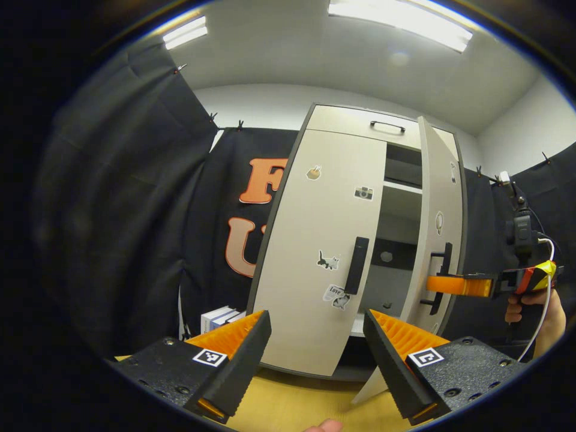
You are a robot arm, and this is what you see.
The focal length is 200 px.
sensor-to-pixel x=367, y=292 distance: 67 centimeters.
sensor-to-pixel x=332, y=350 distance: 39 centimeters.
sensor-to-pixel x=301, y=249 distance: 46 centimeters.
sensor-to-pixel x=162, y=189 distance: 78 centimeters.
